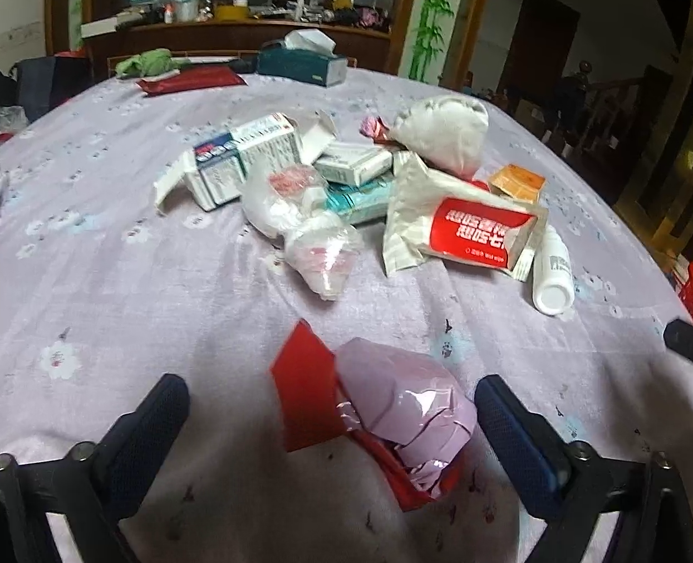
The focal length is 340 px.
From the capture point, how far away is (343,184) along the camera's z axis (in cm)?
22.8

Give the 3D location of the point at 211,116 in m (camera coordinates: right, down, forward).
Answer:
(-0.161, -0.199, 0.355)

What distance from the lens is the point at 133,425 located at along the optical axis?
0.07 metres

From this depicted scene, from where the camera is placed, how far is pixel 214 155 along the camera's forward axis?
198mm

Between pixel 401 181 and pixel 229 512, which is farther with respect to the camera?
pixel 401 181

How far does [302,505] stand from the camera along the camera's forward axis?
100mm

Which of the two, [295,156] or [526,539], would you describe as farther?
[295,156]

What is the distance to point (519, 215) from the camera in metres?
0.18

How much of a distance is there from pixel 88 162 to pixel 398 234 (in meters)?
0.30

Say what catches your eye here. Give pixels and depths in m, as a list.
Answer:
- crumpled wrapper [404, 409]: 0.103 m

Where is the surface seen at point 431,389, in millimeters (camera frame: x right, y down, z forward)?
(28, 35, 105)

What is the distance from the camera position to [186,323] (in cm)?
15.3

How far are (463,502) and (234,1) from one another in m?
1.40

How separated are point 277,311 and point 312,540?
0.11 meters

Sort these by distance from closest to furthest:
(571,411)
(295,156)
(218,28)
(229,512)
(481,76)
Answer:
(229,512)
(571,411)
(295,156)
(218,28)
(481,76)

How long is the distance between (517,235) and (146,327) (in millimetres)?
211

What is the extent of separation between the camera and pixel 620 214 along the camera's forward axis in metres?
1.66

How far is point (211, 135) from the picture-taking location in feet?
1.03
